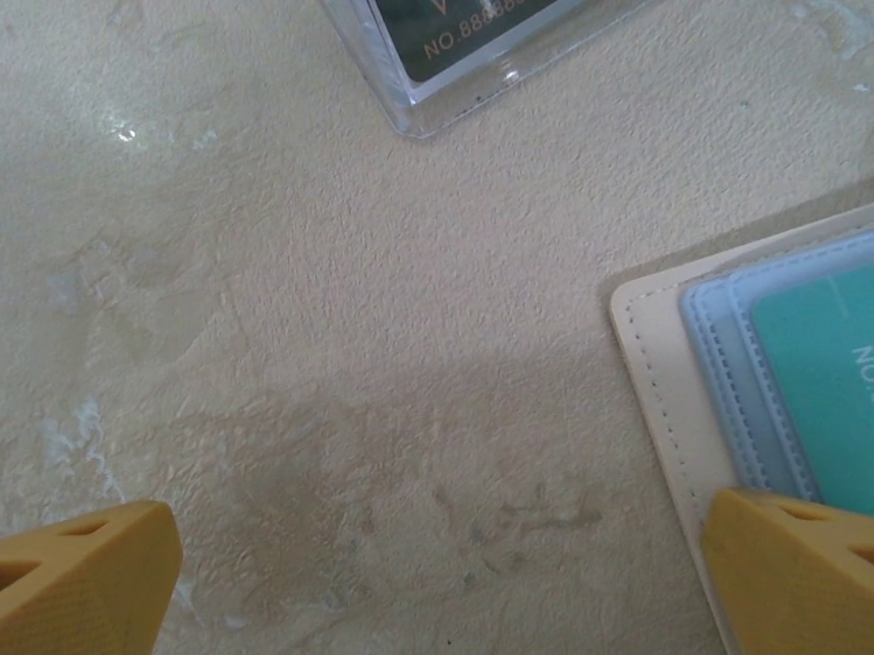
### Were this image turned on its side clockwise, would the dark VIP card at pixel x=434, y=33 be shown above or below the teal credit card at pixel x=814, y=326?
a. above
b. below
a

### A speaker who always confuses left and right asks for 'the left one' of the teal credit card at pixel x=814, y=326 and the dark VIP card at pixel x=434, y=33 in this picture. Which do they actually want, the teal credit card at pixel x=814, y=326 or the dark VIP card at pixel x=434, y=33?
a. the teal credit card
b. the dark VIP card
a

